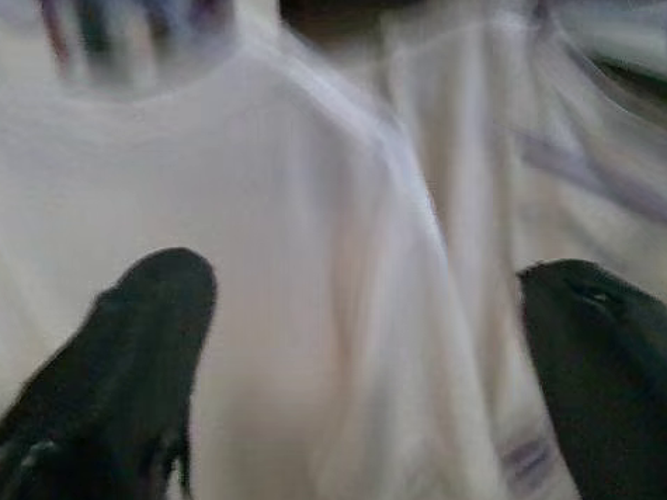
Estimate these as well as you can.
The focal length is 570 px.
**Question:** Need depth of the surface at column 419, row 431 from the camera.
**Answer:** about 34.3 centimeters

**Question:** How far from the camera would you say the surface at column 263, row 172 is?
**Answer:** about 26.3 centimeters

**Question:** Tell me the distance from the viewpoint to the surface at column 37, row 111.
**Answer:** about 25.8 centimeters

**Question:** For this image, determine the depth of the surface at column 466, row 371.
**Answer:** about 33.5 centimeters

